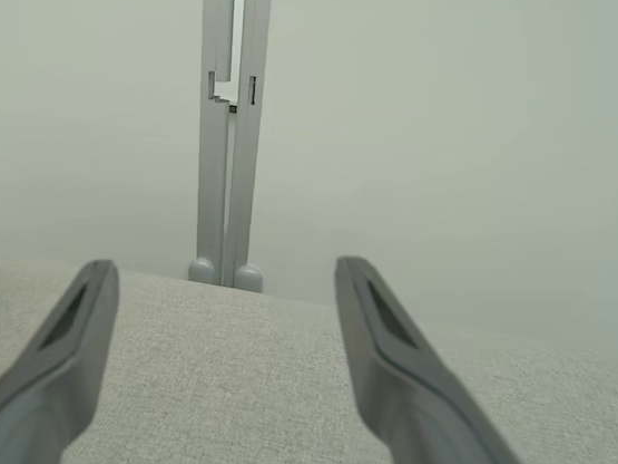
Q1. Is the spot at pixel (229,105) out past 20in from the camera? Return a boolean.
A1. True

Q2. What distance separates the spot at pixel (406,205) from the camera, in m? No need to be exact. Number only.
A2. 0.74

